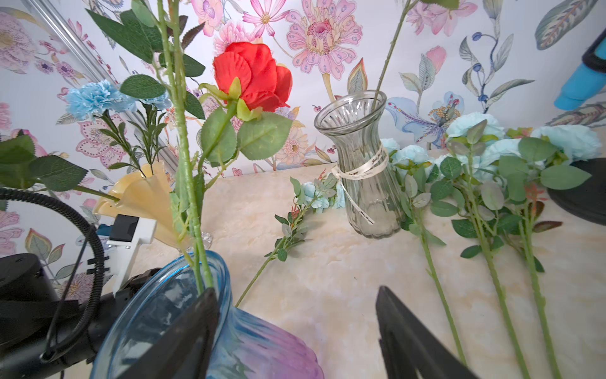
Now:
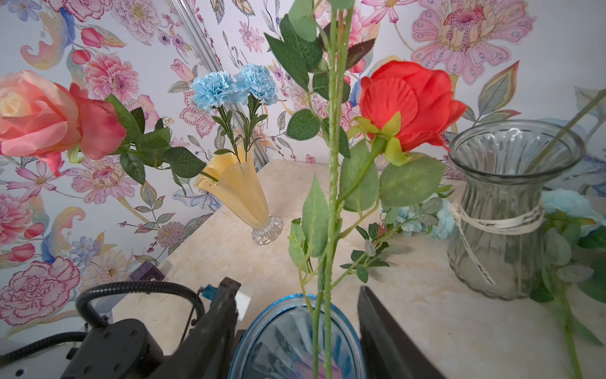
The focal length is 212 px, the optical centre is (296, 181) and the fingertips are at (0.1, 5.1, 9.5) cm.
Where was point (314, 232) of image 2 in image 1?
[181, 188]
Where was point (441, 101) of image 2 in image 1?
[269, 68]
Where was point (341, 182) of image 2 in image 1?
[203, 143]
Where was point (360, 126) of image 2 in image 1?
[211, 92]
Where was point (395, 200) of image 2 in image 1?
[257, 154]
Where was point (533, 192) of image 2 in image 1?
[370, 138]
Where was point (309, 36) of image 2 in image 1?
[150, 22]
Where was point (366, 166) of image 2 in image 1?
[223, 125]
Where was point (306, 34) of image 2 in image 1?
[148, 21]
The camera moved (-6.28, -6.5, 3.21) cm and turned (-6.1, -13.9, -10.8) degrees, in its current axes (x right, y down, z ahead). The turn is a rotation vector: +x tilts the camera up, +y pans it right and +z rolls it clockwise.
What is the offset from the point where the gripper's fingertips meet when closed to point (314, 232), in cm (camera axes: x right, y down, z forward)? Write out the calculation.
Match in image 1: (181, 188)
Lens distortion: small
Without the rotation = (181, 188) rotated by (6.1, 13.9, 10.8) degrees = (243, 151)
Parallax in y = 151 - 232 = -81 px
Pixels from centre = 151 - 181 = -30 px
Depth = (focal length * move down - pixels from centre * move ahead) / parallax = (212 * (-6.5) - (-30) * 3.21) / (-81) = (-1378 - (-96.3)) / (-81) = -1281.7 / (-81) = 15.8 cm
Right of the camera ~ 1.4 cm
Down from the camera ~ 3.5 cm
Offset = (right, down, depth) - fingertips = (1.4, 3.5, 15.8) - (0.1, 5.1, 9.5) = (1.3, -1.6, 6.3) cm
Between the fingers? no
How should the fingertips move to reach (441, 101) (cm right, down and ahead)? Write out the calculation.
Match in image 1: (269, 68)
Lens distortion: small
Without the rotation = (269, 68) rotated by (6.1, 13.9, 10.8) degrees = (346, 37)
Parallax in x = 346 - 441 = -95 px
Pixels from centre = 346 - 296 = 50 px
Depth = (focal length * move right - pixels from centre * move ahead) / parallax = (212 * (-6.28) - 50 * 3.21) / (-95) = (-1331.36 - 160.5) / (-95) = -1491.86 / (-95) = 15.7 cm
Right of the camera ~ 10.8 cm
Down from the camera ~ -5.5 cm
Offset = (right, down, depth) - fingertips = (10.8, -5.5, 15.7) - (0.1, 5.1, 9.5) = (10.7, -10.6, 6.2) cm
Between the fingers? no
